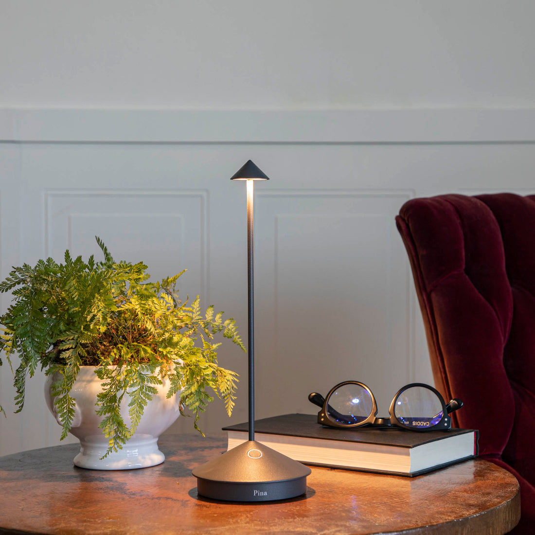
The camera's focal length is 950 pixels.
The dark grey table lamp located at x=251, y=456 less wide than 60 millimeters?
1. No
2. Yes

1. No

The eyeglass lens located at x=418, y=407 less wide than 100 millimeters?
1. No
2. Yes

2. Yes

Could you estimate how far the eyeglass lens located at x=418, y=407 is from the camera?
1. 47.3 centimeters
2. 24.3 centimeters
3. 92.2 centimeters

3. 92.2 centimeters

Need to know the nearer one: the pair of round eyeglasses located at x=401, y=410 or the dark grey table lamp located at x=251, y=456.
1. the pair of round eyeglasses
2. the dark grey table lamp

2. the dark grey table lamp

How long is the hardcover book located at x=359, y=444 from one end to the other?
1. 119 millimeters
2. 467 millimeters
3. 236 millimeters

3. 236 millimeters

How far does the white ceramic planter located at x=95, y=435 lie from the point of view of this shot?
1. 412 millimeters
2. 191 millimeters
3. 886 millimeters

3. 886 millimeters

